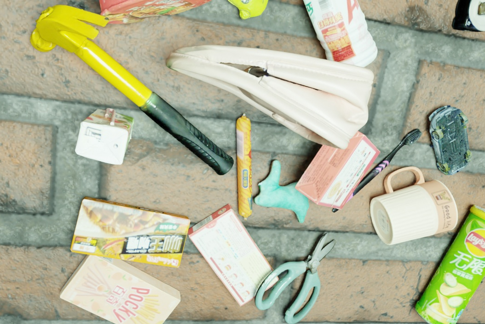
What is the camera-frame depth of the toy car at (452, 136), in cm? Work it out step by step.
Edge pixels: (446, 105), (453, 174)
Real size across the line of sight ≈ 11.1 cm
Size in the image = √((453 - 446)² + (174 - 105)²) = 69 px
Focal length ≈ 420 px
Depth = focal length · real size / size in the image = 420 · 11.1 / 69 = 67.6 cm
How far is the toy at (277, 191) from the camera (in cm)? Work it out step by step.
Edge pixels: (258, 184), (309, 205)
Real size across the line of sight ≈ 8.5 cm
Size in the image = √((309 - 258)² + (205 - 184)²) = 55 px
Depth = focal length · real size / size in the image = 420 · 8.5 / 55 = 64.9 cm
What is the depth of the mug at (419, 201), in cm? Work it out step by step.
Edge pixels: (369, 206), (457, 207)
Real size across the line of sight ≈ 14.0 cm
Size in the image = √((457 - 369)² + (207 - 206)²) = 88 px
Depth = focal length · real size / size in the image = 420 · 14.0 / 88 = 66.8 cm
